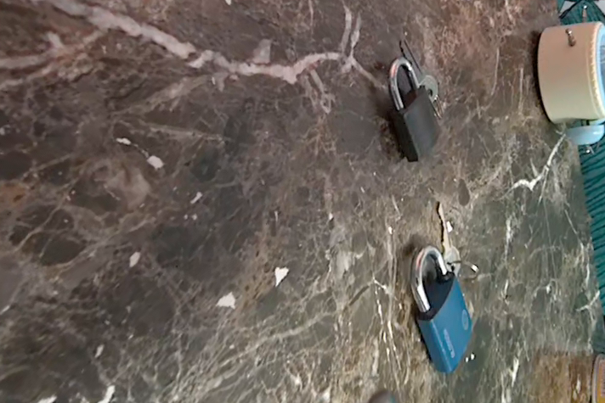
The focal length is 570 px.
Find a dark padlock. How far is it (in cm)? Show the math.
Pixel: (412, 103)
Endpoints: (401, 56), (422, 159)
Size in the image = √((422 − 401)² + (159 − 56)²) = 105 px
True size ≈ 5.4 cm
Distance = focal length × true size / size in the image = 570 × 5.4 / 105 = 29.3 cm
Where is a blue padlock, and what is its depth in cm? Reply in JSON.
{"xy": [441, 304], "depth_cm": 30.7}
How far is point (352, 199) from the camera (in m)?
0.27
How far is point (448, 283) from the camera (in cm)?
32.1
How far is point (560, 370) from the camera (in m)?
0.49
